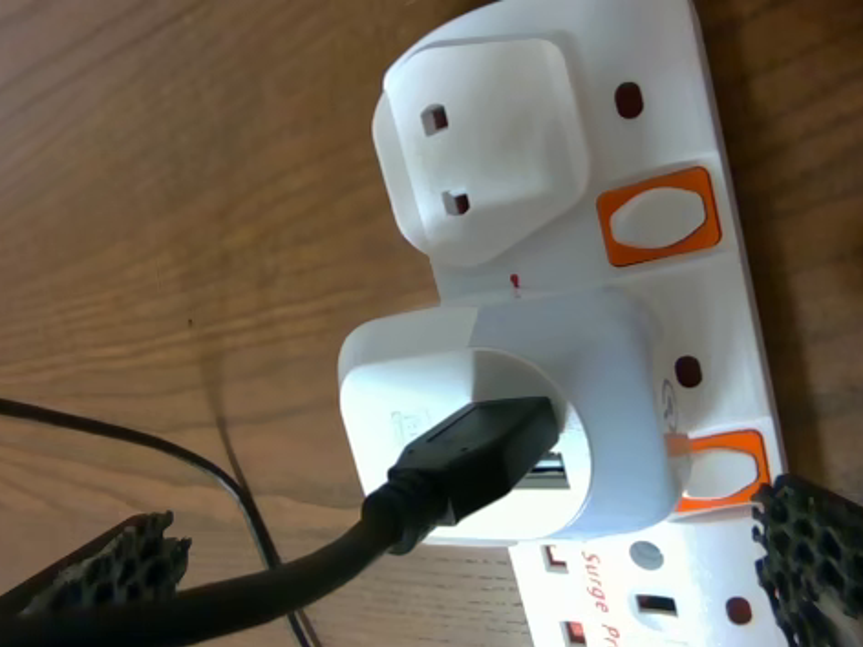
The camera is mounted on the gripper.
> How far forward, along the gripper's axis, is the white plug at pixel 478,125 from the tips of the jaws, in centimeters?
Something like 6 cm.
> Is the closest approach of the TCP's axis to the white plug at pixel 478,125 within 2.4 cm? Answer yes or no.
no
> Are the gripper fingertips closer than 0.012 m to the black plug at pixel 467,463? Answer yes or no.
no
